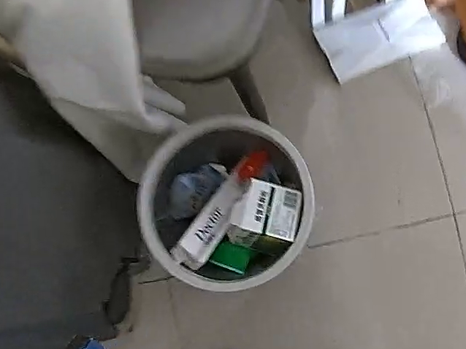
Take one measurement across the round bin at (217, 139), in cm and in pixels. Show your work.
Physical size ≈ 25.4 cm
Edge pixels: (137, 204), (314, 204)
Size in the image = 314 - 137 = 177 px
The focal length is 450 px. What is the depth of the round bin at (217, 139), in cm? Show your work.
Depth = focal length · physical size / size in the image = 450 · 25.4 / 177 = 64.6 cm
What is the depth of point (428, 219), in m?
0.86
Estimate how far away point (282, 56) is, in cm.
91.7
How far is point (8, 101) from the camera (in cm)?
47.6
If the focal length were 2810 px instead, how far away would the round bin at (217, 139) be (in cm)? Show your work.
Depth = focal length · physical size / size in the image = 2810 · 25.4 / 177 = 403.2 cm
